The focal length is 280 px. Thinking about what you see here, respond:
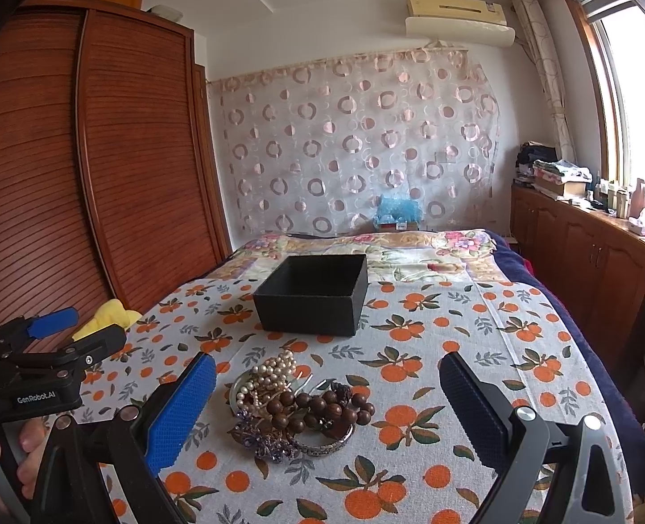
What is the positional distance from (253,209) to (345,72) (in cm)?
142.6

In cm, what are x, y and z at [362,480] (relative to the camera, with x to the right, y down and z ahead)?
(2.9, 16.3, 15.6)

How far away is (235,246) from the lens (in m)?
2.555

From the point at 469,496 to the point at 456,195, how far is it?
2.169m

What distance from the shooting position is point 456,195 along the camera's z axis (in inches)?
76.61

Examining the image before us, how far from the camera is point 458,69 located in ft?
5.093

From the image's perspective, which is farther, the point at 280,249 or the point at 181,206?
the point at 280,249

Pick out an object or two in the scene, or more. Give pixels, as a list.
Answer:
- box (314, 293)

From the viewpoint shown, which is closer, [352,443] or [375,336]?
[352,443]

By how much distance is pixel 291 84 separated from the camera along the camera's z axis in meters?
1.897

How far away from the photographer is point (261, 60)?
1.871 metres

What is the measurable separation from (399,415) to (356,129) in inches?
83.19

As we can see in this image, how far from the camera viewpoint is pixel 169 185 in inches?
43.42

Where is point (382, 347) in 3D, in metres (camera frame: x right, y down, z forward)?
(0.068, 0.097, 0.299)

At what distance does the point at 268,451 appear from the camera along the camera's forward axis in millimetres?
181

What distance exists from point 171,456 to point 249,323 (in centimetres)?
32.6

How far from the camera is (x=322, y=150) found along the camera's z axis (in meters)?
2.069

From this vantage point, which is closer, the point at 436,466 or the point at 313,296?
the point at 436,466
